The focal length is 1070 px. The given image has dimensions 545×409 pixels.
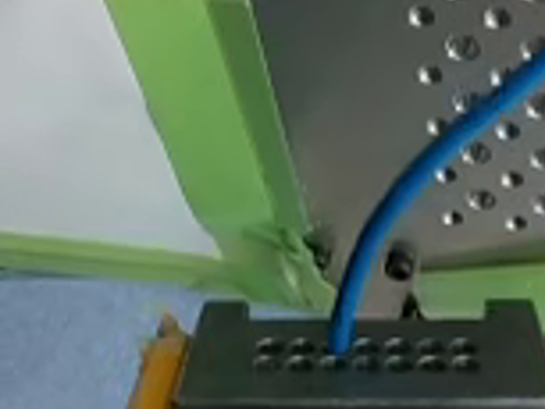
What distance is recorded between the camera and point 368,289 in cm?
37.7

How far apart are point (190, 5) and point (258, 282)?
133mm

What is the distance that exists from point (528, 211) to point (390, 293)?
68 mm

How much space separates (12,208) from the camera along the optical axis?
422 millimetres

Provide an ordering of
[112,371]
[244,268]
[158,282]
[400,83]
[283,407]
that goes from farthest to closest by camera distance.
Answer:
1. [112,371]
2. [158,282]
3. [244,268]
4. [400,83]
5. [283,407]

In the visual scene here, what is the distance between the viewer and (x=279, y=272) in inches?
15.54

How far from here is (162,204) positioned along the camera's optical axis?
0.388 meters

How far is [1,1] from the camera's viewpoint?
33.0 centimetres

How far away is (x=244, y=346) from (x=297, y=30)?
19.1 cm

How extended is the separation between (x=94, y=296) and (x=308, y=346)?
350 mm

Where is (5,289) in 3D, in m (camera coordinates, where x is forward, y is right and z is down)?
(0.468, -0.114, 0.037)

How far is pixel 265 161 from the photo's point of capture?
34.8 centimetres

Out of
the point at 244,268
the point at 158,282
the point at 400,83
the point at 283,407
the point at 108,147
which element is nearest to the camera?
the point at 283,407

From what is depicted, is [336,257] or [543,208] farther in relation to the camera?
[336,257]

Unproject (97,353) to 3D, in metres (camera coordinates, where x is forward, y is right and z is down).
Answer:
(0.481, -0.077, 0.066)

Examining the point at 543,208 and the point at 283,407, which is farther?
the point at 543,208

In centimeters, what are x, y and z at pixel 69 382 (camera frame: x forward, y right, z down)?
(49.4, -9.2, 8.1)

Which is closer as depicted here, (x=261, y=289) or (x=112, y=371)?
(x=261, y=289)

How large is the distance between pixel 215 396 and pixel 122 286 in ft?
1.124

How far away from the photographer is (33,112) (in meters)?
0.367

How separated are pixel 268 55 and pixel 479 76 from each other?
61 mm

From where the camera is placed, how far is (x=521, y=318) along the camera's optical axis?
0.122 m

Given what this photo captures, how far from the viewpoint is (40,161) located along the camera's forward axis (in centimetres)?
39.1
